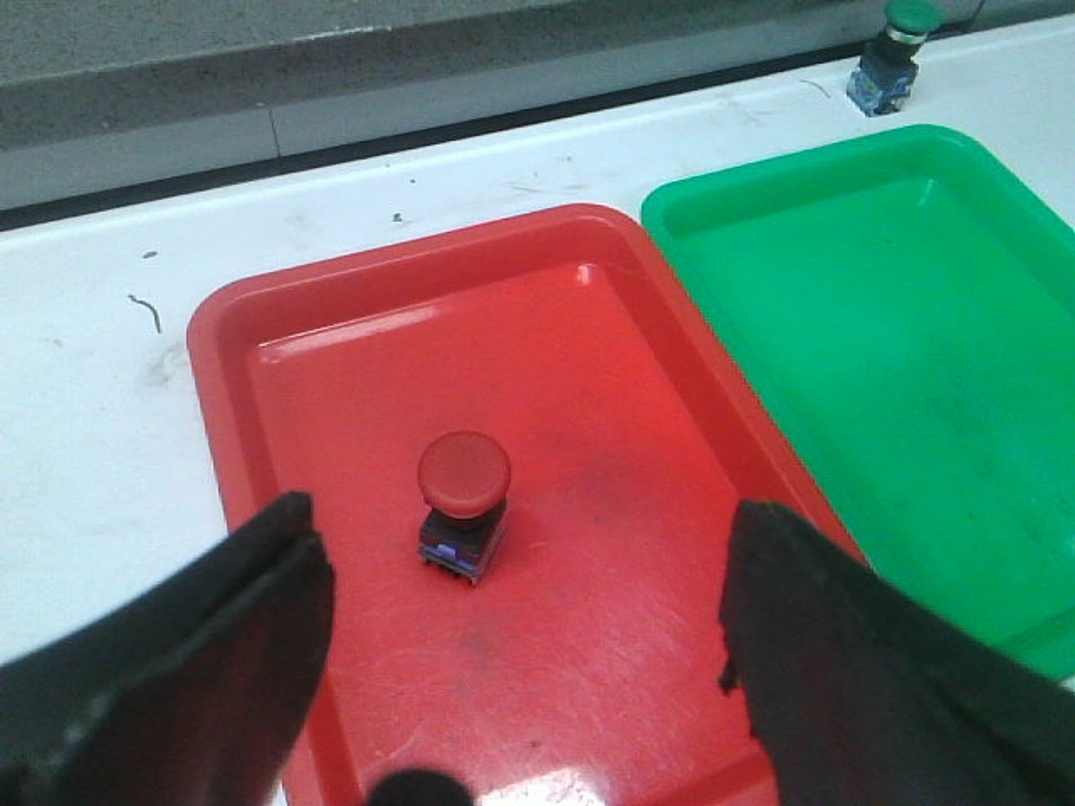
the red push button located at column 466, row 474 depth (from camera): 33.0cm.
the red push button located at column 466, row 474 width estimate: 3.6cm.
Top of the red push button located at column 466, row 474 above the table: 7.4cm.
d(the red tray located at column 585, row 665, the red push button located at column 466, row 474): 10.6cm.
